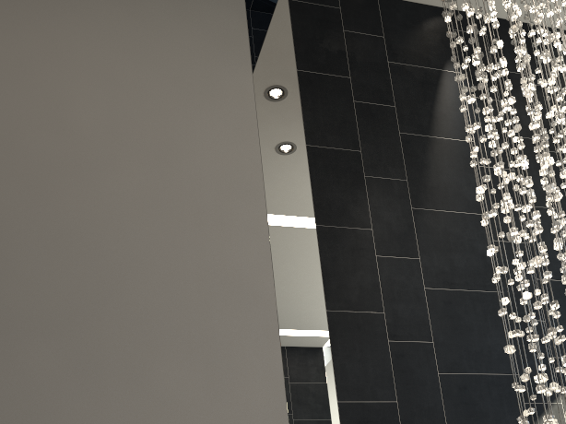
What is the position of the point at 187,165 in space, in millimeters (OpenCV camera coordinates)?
(-548, -249, 4861)

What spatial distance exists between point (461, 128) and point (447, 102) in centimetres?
21

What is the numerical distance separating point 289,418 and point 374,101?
2305mm

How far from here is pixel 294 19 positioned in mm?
5699

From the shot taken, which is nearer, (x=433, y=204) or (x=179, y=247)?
(x=179, y=247)

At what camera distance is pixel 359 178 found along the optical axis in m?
5.18

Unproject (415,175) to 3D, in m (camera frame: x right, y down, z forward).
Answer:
(0.85, -0.22, 5.32)

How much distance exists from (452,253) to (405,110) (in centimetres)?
106

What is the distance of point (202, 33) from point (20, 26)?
1060mm

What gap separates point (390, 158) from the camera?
17.5ft

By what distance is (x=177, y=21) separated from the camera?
5.40 m

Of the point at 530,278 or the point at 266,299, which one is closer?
the point at 266,299

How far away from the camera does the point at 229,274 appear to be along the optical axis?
4.56 m

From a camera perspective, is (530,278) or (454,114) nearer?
(530,278)

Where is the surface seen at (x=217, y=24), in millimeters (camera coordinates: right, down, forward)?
(-403, -1119, 5477)

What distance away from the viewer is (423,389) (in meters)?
4.51

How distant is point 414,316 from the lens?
4756 mm

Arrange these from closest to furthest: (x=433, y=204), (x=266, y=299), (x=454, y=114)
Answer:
1. (x=266, y=299)
2. (x=433, y=204)
3. (x=454, y=114)

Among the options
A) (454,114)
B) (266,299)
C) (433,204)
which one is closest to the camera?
(266,299)

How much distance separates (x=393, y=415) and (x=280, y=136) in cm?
186

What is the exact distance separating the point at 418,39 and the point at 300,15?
85 centimetres

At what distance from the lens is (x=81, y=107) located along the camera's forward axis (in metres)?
4.86

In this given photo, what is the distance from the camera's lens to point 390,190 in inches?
205
